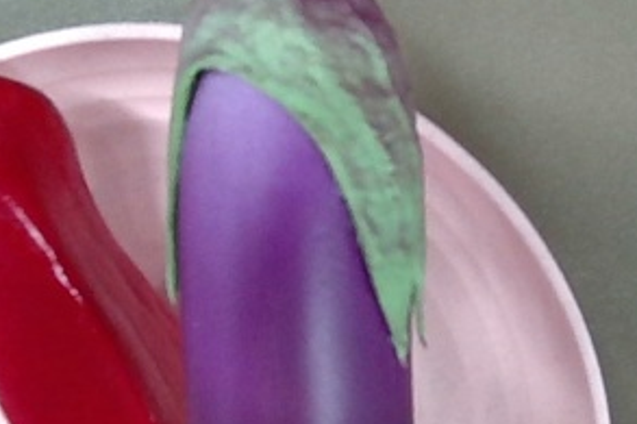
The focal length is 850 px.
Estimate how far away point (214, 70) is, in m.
0.104
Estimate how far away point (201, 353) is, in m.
0.114
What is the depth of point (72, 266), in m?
0.154
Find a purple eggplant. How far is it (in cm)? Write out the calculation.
Pixel: (296, 257)
Edge pixels: (175, 285), (420, 285)
Span in the image = 420 - 175 = 245 px
Real span: about 3.3 cm
Distance = focal length * real span / span in the image = 850 * 3.3 / 245 = 11.4 cm
